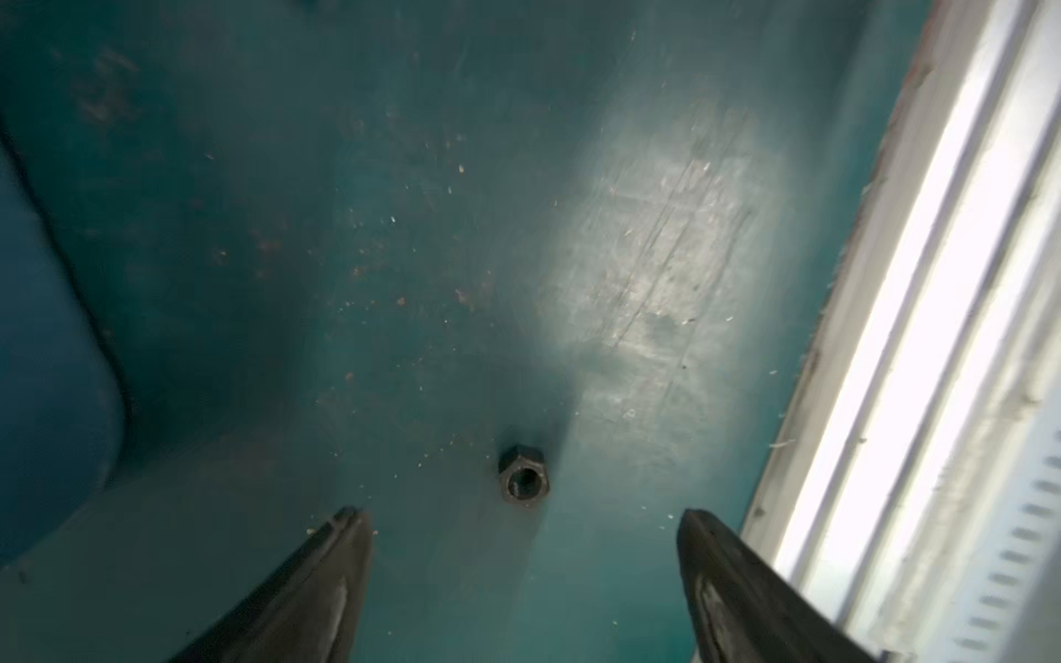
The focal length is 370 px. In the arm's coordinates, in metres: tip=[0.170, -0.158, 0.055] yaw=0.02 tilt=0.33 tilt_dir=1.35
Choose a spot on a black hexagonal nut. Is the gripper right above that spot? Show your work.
Black hexagonal nut: at (521, 466)
Spot straight below the gripper: (515, 449)
Error right in the image ≈ 0.002 m
Error up in the image ≈ -0.005 m
Image right, in the arm's axes = (cos(yaw), sin(yaw)) = (cos(0.02), sin(0.02)) = (1.000, 0.020)
Image up, in the arm's axes = (-sin(yaw), cos(yaw)) = (-0.020, 1.000)
Move = error right * image right + error up * image up = 0.002 * (1.000, 0.020) + (-0.005) * (-0.020, 1.000) = (0.002, -0.005) m
New position = tip + move = (0.170, -0.158) + (0.002, -0.005) = (0.172, -0.163) m
Distance to move = sqrt(0.002^2 + (-0.005)^2) = 0.005 m
Lined up (within 0.02 m)? 0.005 < 0.02, so yes
